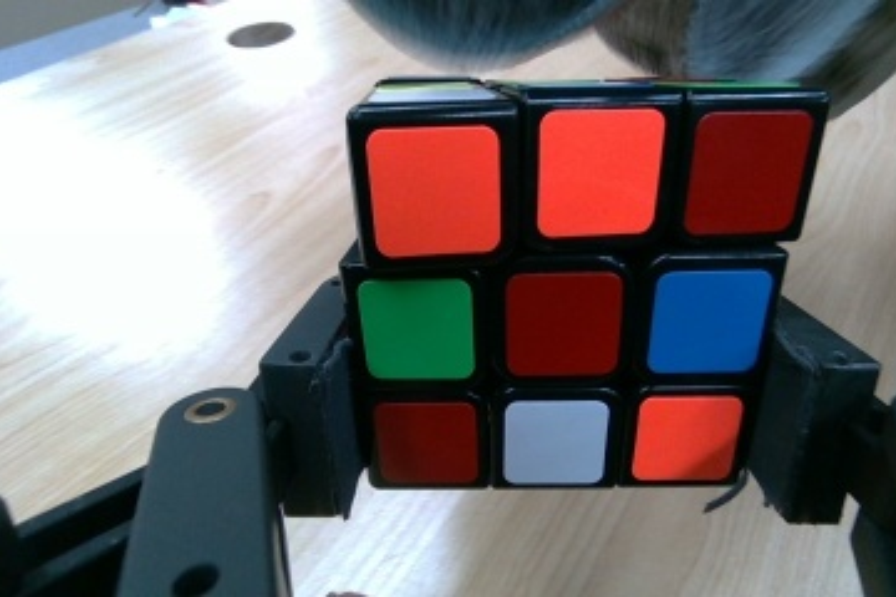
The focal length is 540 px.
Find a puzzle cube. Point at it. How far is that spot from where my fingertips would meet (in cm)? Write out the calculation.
Where the fingertips would meet: pixel (530, 334), depth ≈ 11.4 cm
Puzzle cube: pixel (573, 292), depth ≈ 7.6 cm
Ahead = object depth - fingertip depth = 7.6 - 11.4 = -3.8 cm
Right of the fingertips ≈ 0.3 cm
Down from the fingertips ≈ -0.8 cm
Total distance = sqrt(ahead^2 + right^2 + down^2) = sqrt((-3.8)^2 + 0.3^2 + (-0.8)^2) = 3.9 cm
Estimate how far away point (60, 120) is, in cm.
31.8
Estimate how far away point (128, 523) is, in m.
0.06
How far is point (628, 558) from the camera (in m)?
0.15
